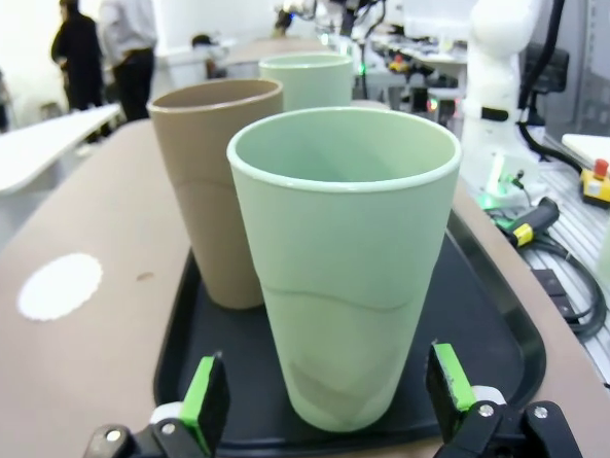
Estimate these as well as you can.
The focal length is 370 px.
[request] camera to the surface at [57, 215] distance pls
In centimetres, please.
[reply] 44.1 cm
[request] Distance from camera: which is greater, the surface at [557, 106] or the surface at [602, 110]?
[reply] The surface at [557, 106]
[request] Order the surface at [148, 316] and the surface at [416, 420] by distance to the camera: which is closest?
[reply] The surface at [416, 420]
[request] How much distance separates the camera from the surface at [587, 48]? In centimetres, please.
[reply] 237.8 cm
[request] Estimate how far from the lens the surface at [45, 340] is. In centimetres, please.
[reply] 25.7 cm
